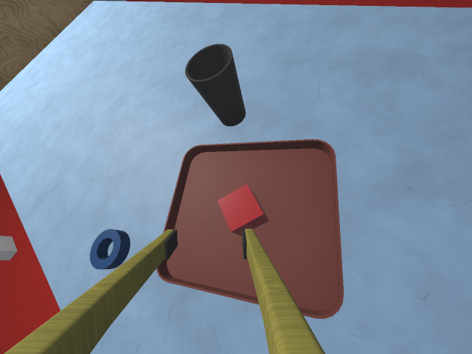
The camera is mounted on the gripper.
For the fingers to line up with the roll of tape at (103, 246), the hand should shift 7.5 in to the left.
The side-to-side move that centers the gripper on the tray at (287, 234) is 3.5 in to the right.
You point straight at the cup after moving 0.1 in to the right and 6.6 in up.
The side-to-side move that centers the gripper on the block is 1.3 in to the right.
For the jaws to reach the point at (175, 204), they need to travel 2.7 in to the left, 0.1 in up and 4.8 in forward.
